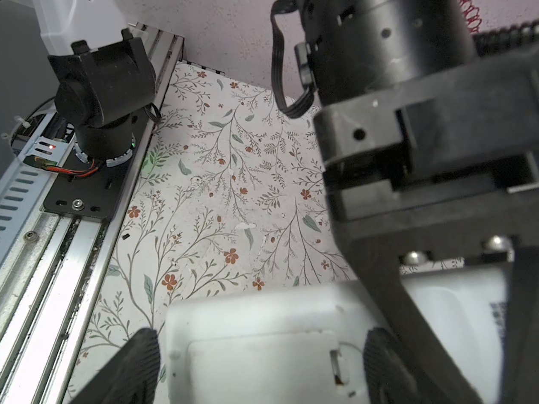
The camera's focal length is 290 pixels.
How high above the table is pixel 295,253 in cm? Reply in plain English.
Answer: Pixel 295,253 is 0.0 cm above the table.
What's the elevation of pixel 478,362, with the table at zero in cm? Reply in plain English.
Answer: Pixel 478,362 is 25.4 cm above the table.
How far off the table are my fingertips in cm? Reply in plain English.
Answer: The fingertips are 23.0 cm off the table.
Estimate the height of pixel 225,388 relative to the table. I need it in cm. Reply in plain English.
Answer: Pixel 225,388 is 20.2 cm above the table.
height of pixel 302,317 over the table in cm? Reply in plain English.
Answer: Relative to the table, the height of pixel 302,317 is 22.9 cm.
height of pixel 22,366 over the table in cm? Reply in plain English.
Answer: Relative to the table, the height of pixel 22,366 is 0.0 cm.
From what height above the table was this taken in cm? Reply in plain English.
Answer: The lens's height over the table is 33.0 cm.
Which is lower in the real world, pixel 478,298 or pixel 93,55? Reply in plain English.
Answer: Of pixel 478,298 and pixel 93,55, pixel 93,55 is lower.
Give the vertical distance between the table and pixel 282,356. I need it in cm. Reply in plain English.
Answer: Pixel 282,356 is 22.0 cm above the table.
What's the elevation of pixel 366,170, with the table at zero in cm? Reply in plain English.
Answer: Pixel 366,170 is 27.9 cm above the table.
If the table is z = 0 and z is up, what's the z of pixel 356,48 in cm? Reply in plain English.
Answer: Pixel 356,48 is 29.3 cm above the table.
